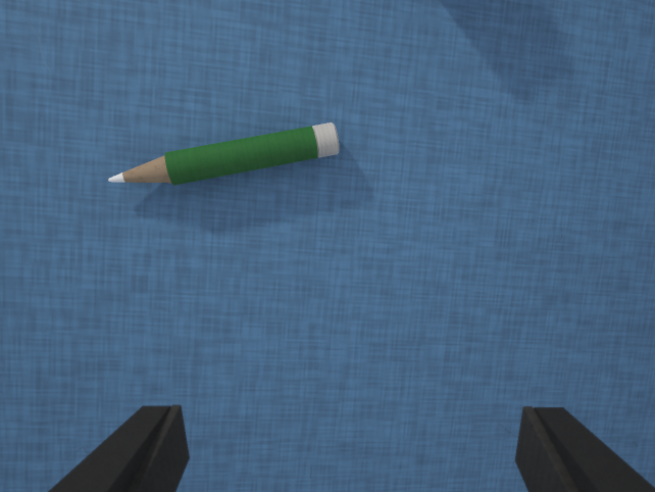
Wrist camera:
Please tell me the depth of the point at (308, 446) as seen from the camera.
From where the picture was taken, the point at (308, 446) is about 29.7cm away.
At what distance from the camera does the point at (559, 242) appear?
The camera sees the point at (559, 242) at a depth of 30.0cm.
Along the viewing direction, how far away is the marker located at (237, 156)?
The scene depth at the marker located at (237, 156) is 24.6cm.
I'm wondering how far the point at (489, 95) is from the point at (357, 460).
Measured point to point, the point at (357, 460) and the point at (489, 95) are 25.2cm apart.
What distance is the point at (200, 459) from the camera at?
In this image, the depth of the point at (200, 459) is roughly 28.8cm.
